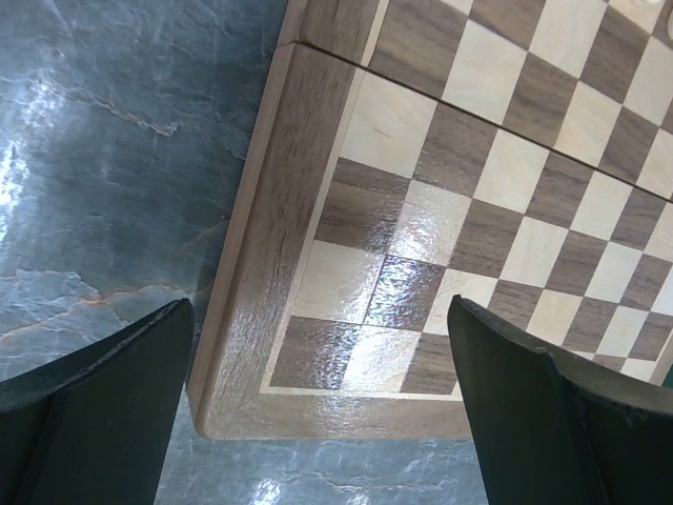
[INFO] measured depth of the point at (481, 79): 16.6 cm
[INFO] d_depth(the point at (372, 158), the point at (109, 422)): 6.9 cm
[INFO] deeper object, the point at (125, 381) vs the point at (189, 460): the point at (189, 460)
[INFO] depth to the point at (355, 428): 19.7 cm
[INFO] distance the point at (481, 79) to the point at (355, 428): 15.0 cm
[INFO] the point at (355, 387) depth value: 18.9 cm
